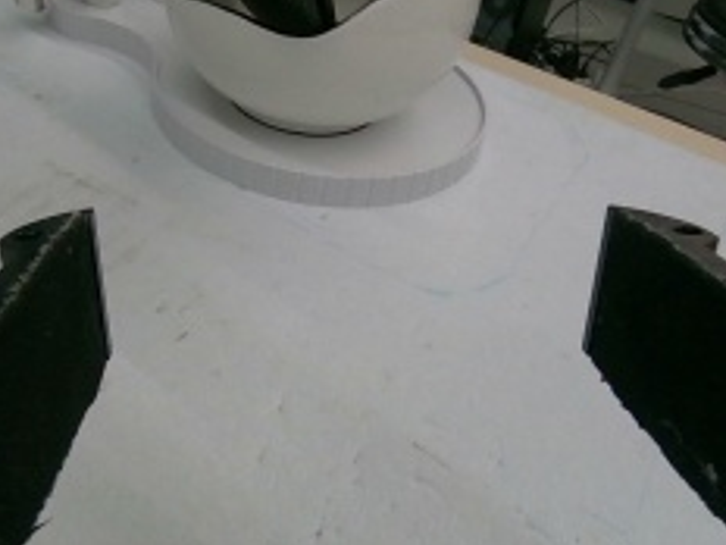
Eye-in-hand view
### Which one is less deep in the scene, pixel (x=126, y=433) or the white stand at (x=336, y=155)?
Pixel (x=126, y=433).

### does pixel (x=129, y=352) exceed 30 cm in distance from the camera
No.

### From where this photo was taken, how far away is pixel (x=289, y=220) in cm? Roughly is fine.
28 cm.

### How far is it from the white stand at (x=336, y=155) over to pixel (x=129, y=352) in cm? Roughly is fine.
13 cm.

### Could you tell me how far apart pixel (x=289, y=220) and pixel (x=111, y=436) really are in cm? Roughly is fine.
12 cm.

